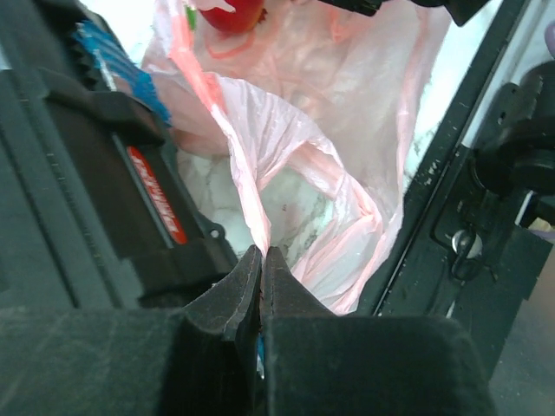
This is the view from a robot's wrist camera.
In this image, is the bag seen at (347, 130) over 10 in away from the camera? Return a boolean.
True
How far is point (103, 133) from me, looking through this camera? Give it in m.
It's roughly 0.207 m from the lens.
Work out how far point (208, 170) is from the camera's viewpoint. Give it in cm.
Point (208, 170) sits about 37.9 cm away.
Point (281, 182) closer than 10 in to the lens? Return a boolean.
False
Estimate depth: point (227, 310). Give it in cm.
Approximately 8.0 cm.
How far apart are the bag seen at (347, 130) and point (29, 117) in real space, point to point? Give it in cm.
29.5 cm or so.
